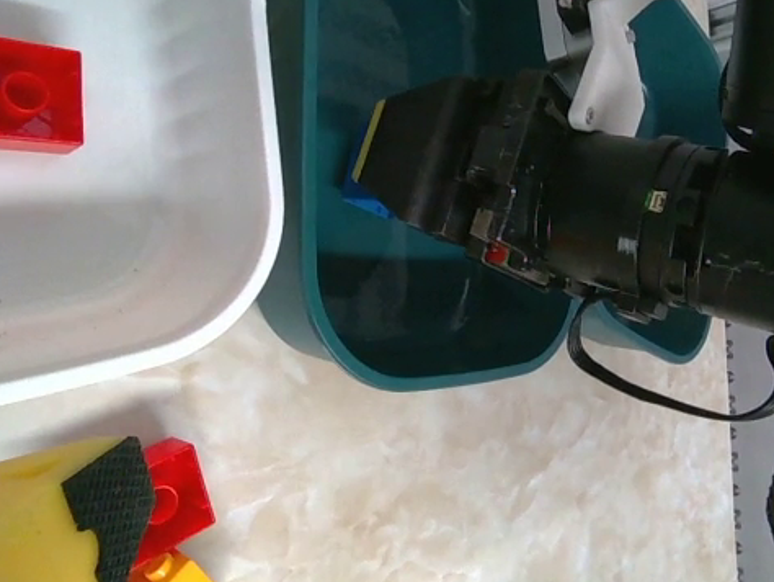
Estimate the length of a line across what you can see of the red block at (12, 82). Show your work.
Real span ≈ 3.3 cm
Edges: (8, 147), (16, 41)
Span in the image = √((16 − 8)² + (147 − 41)²) = 106 px
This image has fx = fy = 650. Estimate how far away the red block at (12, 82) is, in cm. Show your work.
Depth = focal length × real span / span in the image = 650 × 3.3 / 106 = 20.2 cm
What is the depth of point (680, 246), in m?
0.203
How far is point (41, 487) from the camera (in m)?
0.073
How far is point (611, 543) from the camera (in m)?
0.454
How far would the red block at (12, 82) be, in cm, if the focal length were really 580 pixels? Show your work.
Depth = focal length × real span / span in the image = 580 × 3.3 / 106 = 18.1 cm
